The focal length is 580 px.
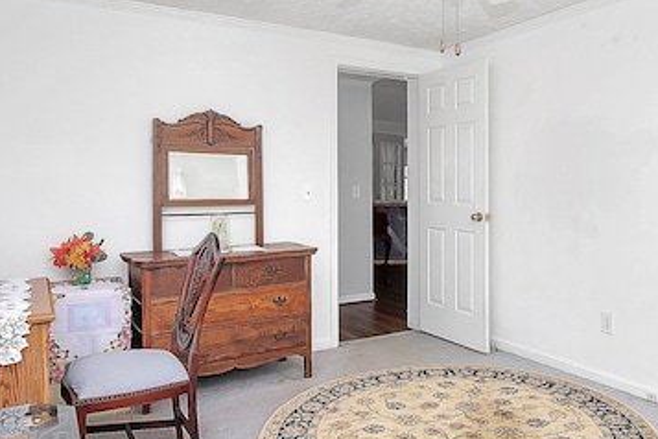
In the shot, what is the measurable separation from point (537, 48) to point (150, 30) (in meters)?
2.58

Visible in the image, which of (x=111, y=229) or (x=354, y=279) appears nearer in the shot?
(x=111, y=229)

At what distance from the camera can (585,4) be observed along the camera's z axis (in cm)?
343

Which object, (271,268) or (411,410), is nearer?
(411,410)

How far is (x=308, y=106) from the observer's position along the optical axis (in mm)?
4329

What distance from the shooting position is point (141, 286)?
3446 mm

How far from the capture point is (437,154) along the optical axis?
15.0ft

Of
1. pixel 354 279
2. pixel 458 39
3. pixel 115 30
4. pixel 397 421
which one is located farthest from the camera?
pixel 354 279

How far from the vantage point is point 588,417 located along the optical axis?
297cm

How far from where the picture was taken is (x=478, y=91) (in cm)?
410

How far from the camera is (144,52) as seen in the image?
3.80m

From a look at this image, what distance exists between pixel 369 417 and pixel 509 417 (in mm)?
745

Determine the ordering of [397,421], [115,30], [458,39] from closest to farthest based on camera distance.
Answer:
[397,421], [115,30], [458,39]

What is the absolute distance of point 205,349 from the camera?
11.7ft

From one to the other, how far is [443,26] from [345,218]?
8.65 feet

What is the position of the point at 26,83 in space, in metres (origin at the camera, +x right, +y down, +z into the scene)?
(-1.71, -0.78, 3.52)

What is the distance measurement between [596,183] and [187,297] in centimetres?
249

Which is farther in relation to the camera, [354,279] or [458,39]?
[354,279]

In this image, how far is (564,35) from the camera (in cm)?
363

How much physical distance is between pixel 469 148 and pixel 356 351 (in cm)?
174

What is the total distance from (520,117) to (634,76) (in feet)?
3.09

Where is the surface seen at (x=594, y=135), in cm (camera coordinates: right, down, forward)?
(168, -53, 346)

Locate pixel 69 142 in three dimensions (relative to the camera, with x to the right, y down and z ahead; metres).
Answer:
(-1.53, -0.46, 3.63)
